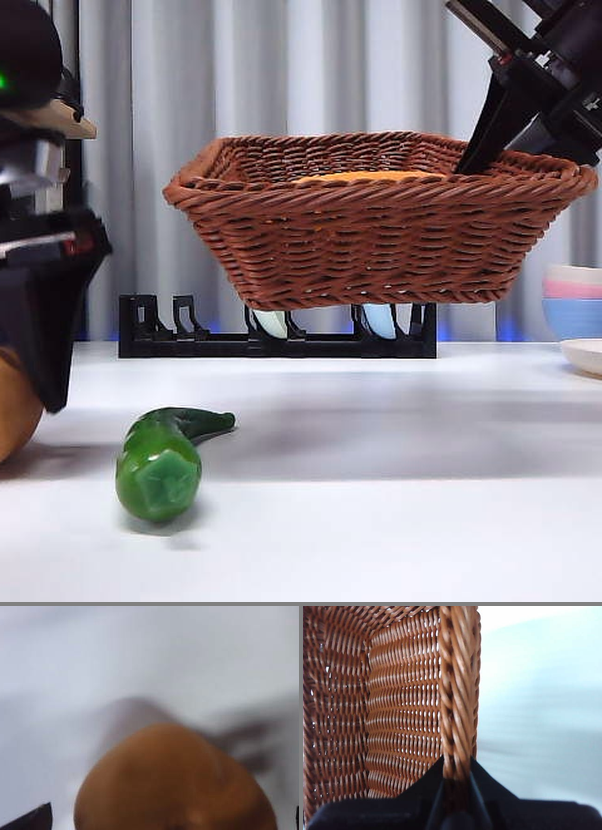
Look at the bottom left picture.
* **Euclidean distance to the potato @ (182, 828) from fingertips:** 3.4cm
